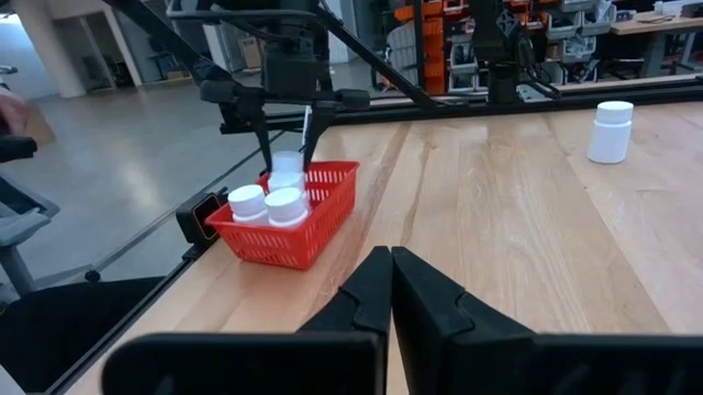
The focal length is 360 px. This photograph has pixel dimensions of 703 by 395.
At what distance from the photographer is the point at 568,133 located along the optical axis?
546mm

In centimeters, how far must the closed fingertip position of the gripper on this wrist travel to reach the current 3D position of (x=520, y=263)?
25.0

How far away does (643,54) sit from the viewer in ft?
7.332

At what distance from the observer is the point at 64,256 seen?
6.901 feet

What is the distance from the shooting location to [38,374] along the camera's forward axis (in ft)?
1.896

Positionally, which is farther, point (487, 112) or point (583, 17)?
point (583, 17)

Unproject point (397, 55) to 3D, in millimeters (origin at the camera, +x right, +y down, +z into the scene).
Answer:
(374, -1209, 2967)

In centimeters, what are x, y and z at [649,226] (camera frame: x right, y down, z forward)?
(28.0, 2.6, 33.0)

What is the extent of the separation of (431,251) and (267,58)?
23.9 cm

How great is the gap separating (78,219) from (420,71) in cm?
274.7

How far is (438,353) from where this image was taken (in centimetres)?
6.1

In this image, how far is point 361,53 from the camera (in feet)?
2.314

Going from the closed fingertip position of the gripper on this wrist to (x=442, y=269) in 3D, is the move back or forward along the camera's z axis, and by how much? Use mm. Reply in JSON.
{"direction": "forward", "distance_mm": 214}

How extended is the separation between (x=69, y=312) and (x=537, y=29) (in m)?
2.447

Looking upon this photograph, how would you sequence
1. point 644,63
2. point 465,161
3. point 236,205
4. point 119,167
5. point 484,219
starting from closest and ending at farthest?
point 236,205 → point 484,219 → point 465,161 → point 644,63 → point 119,167

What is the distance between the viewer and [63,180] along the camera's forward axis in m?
3.321

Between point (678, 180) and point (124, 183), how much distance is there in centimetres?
349.4

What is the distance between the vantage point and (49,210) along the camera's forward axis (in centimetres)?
152.8

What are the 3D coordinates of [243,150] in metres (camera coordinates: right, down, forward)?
(-1.020, -0.453, 3.305)

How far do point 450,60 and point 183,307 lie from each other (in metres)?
2.429

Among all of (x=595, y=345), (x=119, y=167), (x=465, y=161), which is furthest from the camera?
(x=119, y=167)

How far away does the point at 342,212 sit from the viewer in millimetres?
407

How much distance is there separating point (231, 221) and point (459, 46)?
230.2cm

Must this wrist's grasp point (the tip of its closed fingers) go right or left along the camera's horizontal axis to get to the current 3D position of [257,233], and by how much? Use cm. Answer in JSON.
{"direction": "left", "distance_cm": 10.3}

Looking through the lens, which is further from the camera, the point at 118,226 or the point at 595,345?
the point at 118,226

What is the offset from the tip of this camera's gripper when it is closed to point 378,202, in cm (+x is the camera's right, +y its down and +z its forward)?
(2.2, -1.4, 34.2)

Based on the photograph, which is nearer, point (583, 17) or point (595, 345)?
point (595, 345)
